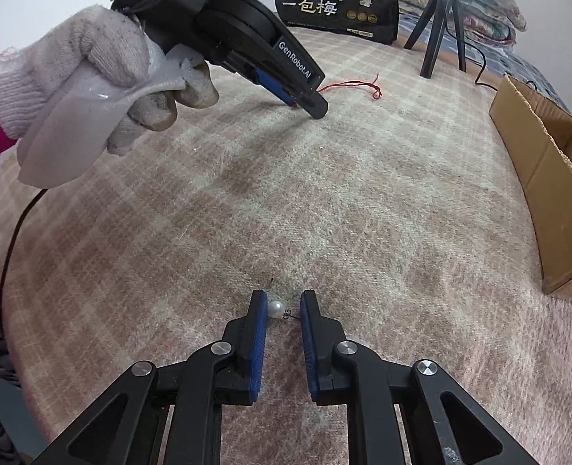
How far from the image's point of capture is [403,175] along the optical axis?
0.169 m

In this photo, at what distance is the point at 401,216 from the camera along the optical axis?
0.150 metres

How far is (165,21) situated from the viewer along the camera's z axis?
8.4 cm

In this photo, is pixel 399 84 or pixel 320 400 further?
pixel 399 84

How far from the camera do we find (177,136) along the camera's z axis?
201 millimetres

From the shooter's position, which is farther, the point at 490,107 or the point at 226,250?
the point at 490,107

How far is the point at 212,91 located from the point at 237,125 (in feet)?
0.221

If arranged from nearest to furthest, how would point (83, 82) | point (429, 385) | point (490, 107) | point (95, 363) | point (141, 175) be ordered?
point (429, 385) → point (83, 82) → point (95, 363) → point (141, 175) → point (490, 107)

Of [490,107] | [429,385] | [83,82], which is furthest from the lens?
[490,107]

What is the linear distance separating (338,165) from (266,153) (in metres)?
0.052

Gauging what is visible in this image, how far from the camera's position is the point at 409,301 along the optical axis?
4.85 inches

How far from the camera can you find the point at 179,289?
131mm

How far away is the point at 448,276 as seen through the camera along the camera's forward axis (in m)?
0.128

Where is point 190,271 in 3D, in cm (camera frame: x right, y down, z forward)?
(-5.3, 2.1, 13.7)

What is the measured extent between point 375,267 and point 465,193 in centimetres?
10.0

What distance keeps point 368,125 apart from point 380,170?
0.056 meters

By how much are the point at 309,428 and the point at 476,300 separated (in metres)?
0.114

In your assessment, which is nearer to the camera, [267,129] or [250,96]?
[267,129]

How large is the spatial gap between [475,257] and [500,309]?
0.123ft

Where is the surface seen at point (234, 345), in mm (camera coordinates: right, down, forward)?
(-17, 38, 81)

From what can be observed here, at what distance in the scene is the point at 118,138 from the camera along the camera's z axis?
123 millimetres

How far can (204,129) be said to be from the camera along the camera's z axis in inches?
7.99

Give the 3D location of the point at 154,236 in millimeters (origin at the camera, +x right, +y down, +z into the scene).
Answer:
(-82, 3, 150)
